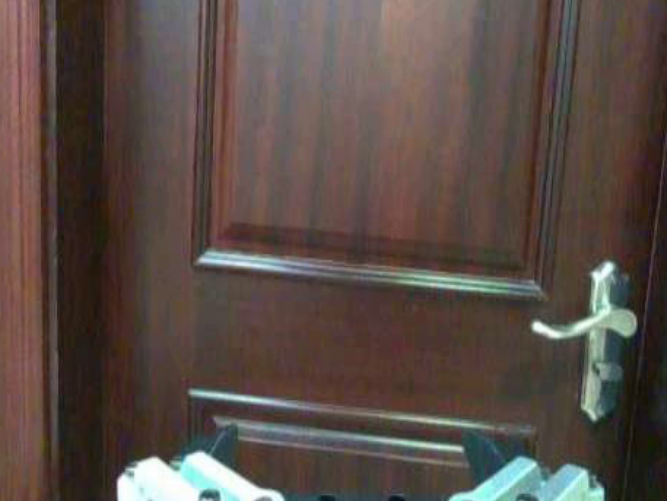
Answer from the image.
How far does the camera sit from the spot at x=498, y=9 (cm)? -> 55.1 centimetres
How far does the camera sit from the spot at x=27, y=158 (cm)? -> 46.2 centimetres
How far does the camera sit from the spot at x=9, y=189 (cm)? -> 46.3 centimetres
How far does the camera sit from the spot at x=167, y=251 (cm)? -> 56.5 centimetres
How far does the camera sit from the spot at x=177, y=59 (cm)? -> 55.7 centimetres
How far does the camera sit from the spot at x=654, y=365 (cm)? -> 52.2 centimetres
